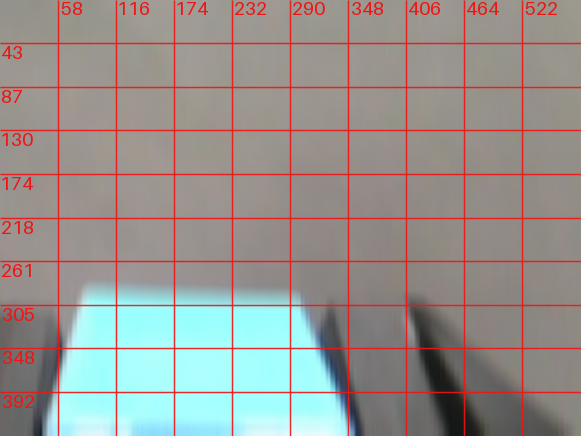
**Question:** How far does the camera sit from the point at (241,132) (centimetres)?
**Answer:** 59.9 centimetres.

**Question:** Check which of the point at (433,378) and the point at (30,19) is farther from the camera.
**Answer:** The point at (30,19).

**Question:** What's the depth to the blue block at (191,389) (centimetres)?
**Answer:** 9.4 centimetres.

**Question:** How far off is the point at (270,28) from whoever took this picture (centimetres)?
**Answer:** 65.7 centimetres.

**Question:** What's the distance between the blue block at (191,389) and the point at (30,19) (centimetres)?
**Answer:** 59.9 centimetres.

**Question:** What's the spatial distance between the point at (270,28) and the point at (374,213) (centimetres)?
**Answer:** 17.2 centimetres.

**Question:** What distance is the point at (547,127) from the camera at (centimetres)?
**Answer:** 62.7 centimetres.

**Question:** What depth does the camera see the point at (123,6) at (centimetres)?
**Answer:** 65.7 centimetres.

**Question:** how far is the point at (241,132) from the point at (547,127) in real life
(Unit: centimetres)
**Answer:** 20.4 centimetres.

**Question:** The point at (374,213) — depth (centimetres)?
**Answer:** 57.3 centimetres.

